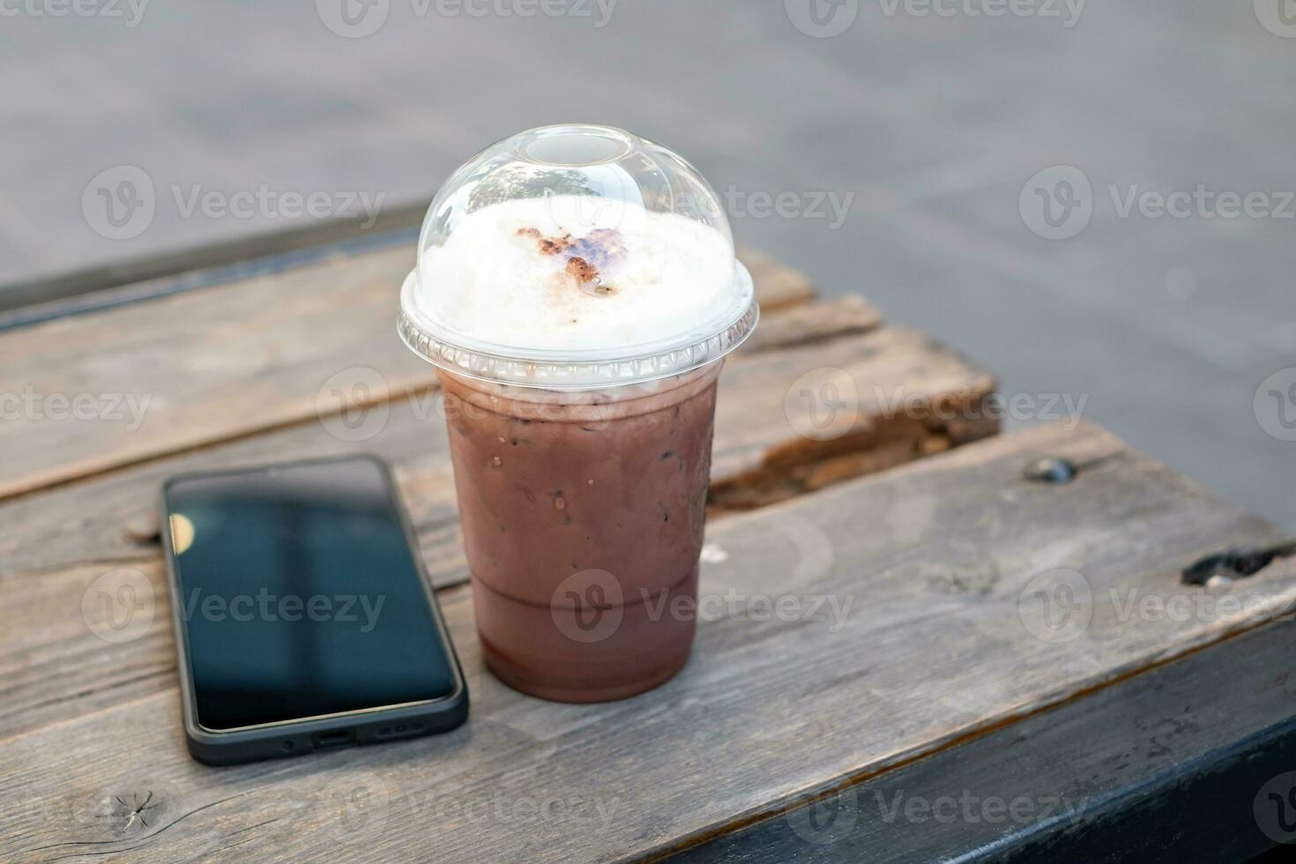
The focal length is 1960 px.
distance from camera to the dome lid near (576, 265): 53.4 centimetres
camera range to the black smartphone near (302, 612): 59.9 centimetres
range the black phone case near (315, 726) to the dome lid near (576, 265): 14.9 centimetres
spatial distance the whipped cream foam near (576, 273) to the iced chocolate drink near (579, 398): 3.4 centimetres
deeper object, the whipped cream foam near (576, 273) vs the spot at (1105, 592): the spot at (1105, 592)
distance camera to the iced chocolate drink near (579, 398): 53.5 centimetres
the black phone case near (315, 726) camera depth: 55.4 centimetres
